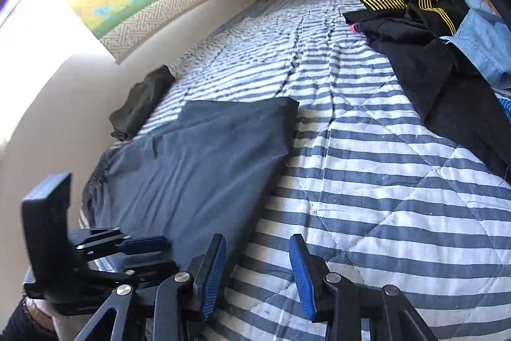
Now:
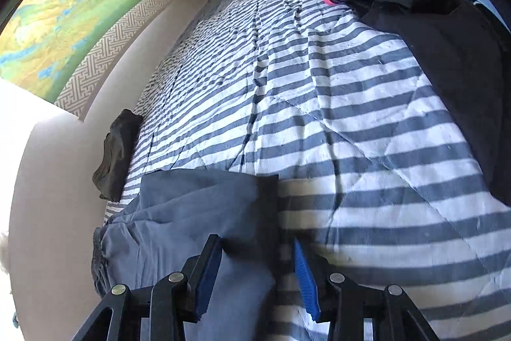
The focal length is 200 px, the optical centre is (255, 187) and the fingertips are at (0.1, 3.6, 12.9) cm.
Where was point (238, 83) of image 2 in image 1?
[278, 63]
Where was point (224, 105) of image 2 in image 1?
[264, 73]
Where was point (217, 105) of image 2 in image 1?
[258, 73]
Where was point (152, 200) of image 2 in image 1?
[191, 117]
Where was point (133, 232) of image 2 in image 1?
[156, 145]
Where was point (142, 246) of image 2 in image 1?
[161, 158]
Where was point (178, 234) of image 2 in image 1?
[213, 133]
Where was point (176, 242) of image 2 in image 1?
[206, 142]
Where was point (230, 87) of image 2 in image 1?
[271, 64]
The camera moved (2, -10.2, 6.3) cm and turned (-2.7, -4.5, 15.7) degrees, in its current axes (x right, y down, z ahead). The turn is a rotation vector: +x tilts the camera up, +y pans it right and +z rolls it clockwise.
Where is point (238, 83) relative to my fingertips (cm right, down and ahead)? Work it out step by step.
In image 1: (278, 63)
Lens distortion: too large to triangulate
Depth ~ 20.7 cm
Right of the camera ~ -1.9 cm
Down from the camera ~ -11.9 cm
From the fingertips = (right, down, depth) - fingertips = (-1.9, -11.9, 20.7) - (0.1, 3.6, 12.9) = (-2.0, -15.5, 7.8) cm
Between the fingers? no
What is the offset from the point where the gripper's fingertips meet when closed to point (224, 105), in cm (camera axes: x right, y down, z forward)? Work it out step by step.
In image 1: (264, 73)
Lens distortion: too large to triangulate
Depth ~ 21.3 cm
Right of the camera ~ -3.5 cm
Down from the camera ~ -9.4 cm
From the fingertips = (right, down, depth) - fingertips = (-3.5, -9.4, 21.3) - (0.1, 3.6, 12.9) = (-3.6, -13.0, 8.4) cm
Between the fingers? no
